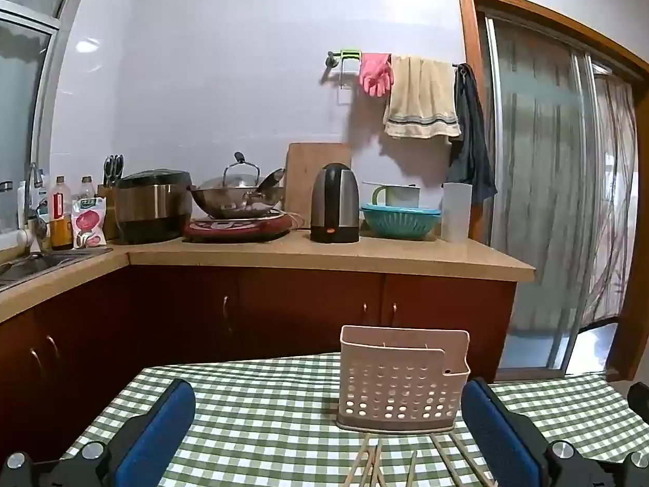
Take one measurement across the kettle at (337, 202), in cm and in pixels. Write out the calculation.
Physical size ≈ 13.6 cm
Edge pixels: (312, 202), (359, 202)
Size in the image = 359 - 312 = 47 px
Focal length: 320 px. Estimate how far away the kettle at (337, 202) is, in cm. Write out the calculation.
Depth = focal length × physical size / size in the image = 320 × 13.6 / 47 = 92.6 cm
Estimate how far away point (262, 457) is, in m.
0.380
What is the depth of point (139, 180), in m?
0.839
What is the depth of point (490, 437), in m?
0.090
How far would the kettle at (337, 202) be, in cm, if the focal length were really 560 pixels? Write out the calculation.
Depth = focal length × physical size / size in the image = 560 × 13.6 / 47 = 162.0 cm
